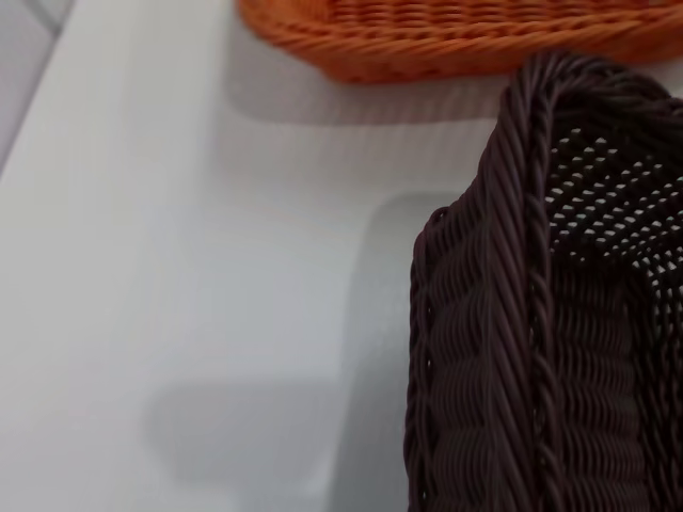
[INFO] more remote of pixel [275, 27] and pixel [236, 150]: pixel [236, 150]
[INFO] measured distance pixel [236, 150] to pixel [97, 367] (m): 0.165
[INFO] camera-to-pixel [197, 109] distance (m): 0.455
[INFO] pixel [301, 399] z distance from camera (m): 0.378
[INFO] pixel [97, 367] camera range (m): 0.407
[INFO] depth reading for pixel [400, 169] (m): 0.413
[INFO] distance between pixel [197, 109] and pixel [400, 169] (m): 0.151
